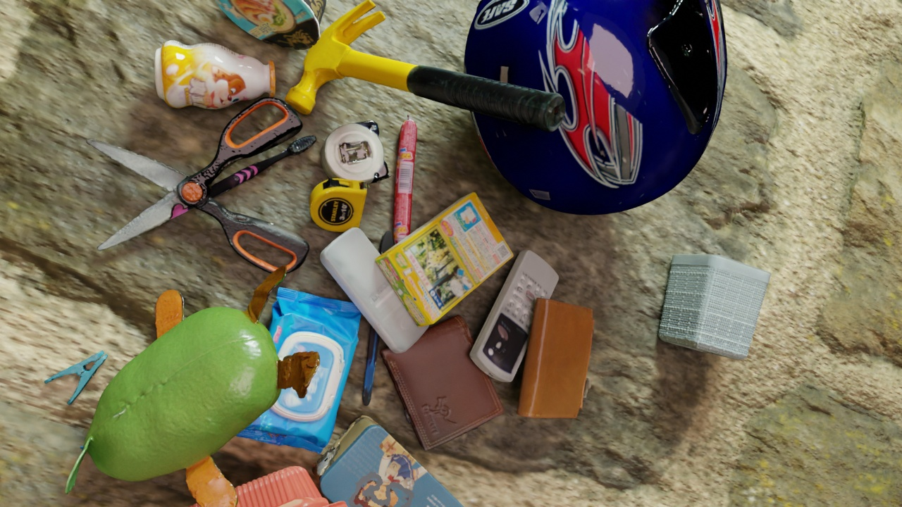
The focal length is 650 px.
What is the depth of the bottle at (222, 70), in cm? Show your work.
Edges: (154, 73), (275, 76)
Actual size across the line of sight ≈ 11.7 cm
Apparent size = √((275 − 154)² + (76 − 73)²) = 121 px
Distance = focal length × actual size ÷ apparent size = 650 × 11.7 ÷ 121 = 62.9 cm
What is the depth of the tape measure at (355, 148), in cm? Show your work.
Edges: (320, 151), (383, 151)
Actual size across the line of sight ≈ 6.6 cm
Apparent size = 383 − 320 = 63 px
Distance = focal length × actual size ÷ apparent size = 650 × 6.6 ÷ 63 = 68.1 cm
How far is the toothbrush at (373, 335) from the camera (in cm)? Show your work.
Edges: (388, 230), (363, 403)
Actual size across the line of sight ≈ 18.9 cm
Apparent size = √((388 − 363)² + (403 − 230)²) = 175 px
Distance = focal length × actual size ÷ apparent size = 650 × 18.9 ÷ 175 = 70.2 cm
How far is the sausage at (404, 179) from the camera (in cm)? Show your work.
Edges: (409, 117), (400, 240)
Actual size across the line of sight ≈ 13.6 cm
Apparent size = √((409 − 400)² + (240 − 117)²) = 123 px
Distance = focal length × actual size ÷ apparent size = 650 × 13.6 ÷ 123 = 71.9 cm
